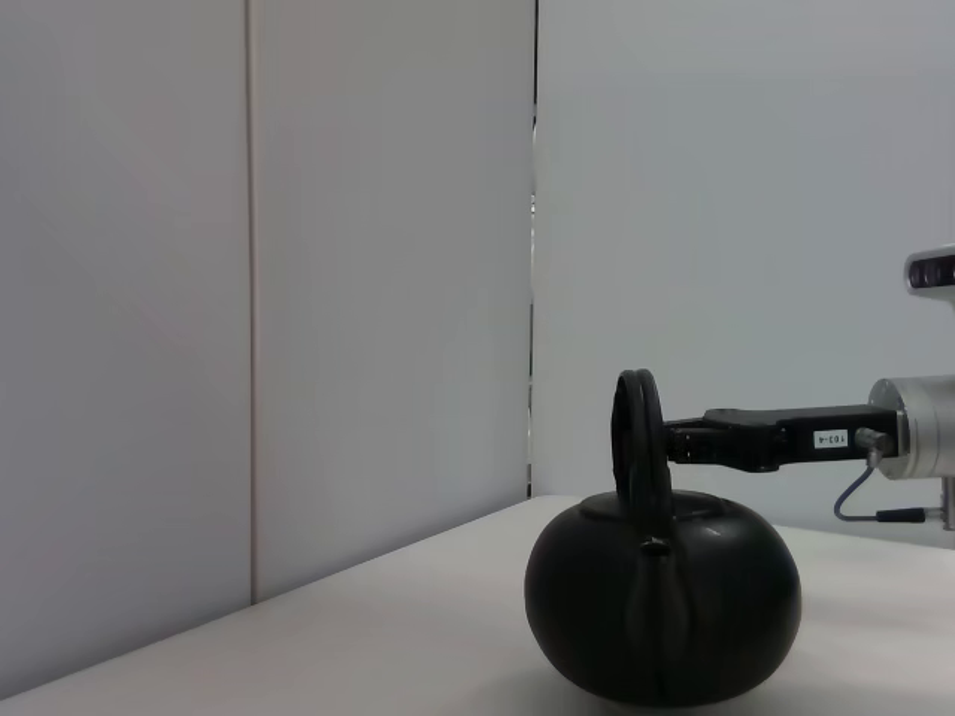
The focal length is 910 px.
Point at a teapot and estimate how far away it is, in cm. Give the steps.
Position in the image: (661, 589)
Edge pixels: (541, 648), (727, 500)
Size in pixels = √((727 − 541)² + (648 − 500)²) = 238 px
Real size ≈ 11.6 cm
Depth = focal length × real size ÷ size in pixels = 910 × 11.6 ÷ 238 = 44.4 cm
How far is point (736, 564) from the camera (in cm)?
41.7
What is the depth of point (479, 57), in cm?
83.8
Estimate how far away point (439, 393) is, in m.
0.81
